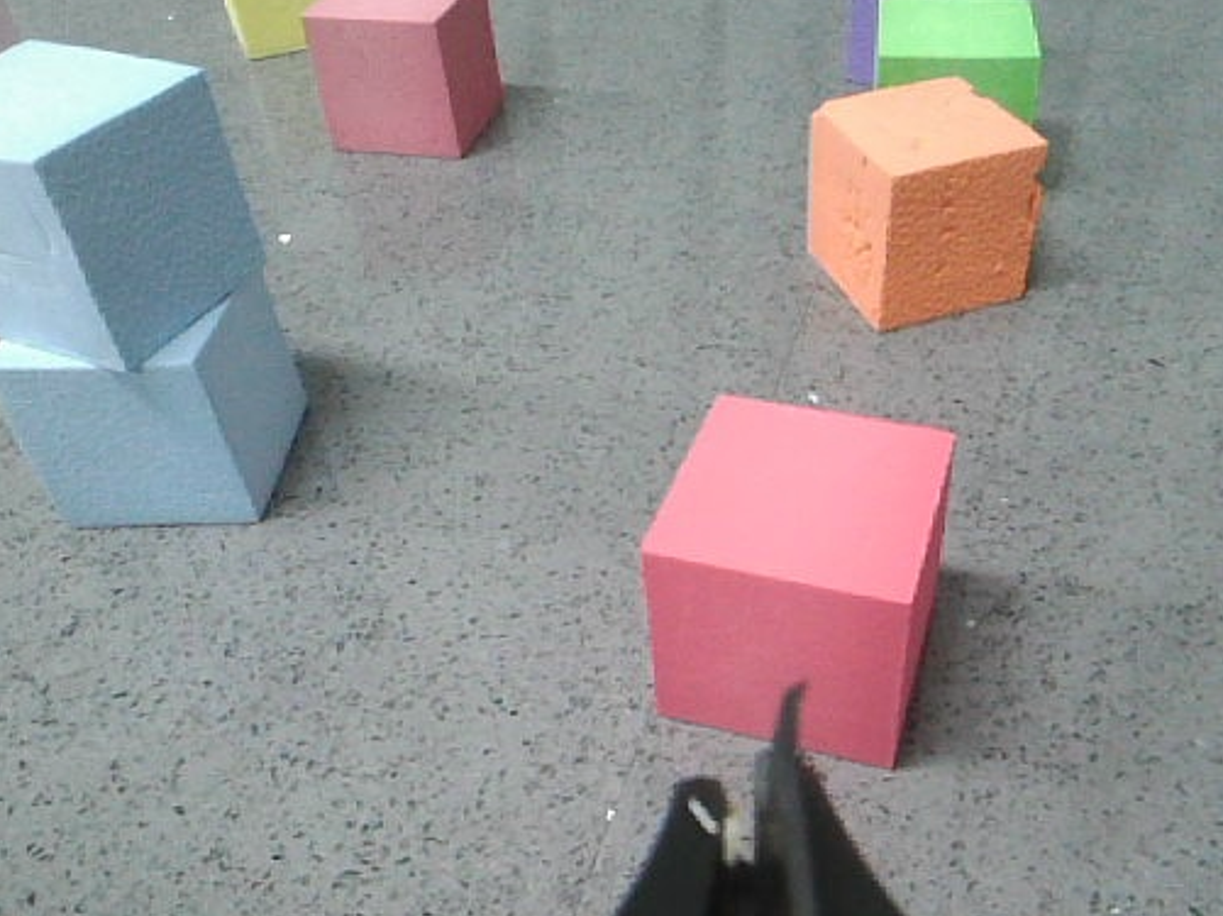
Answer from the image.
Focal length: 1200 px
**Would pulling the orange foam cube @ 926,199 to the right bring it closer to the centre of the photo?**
no

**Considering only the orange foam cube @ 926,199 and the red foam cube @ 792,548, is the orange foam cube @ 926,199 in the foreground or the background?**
the background

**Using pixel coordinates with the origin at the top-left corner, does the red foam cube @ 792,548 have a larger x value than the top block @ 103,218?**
yes

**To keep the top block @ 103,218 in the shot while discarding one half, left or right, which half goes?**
right

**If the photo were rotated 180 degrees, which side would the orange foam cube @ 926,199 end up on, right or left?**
left

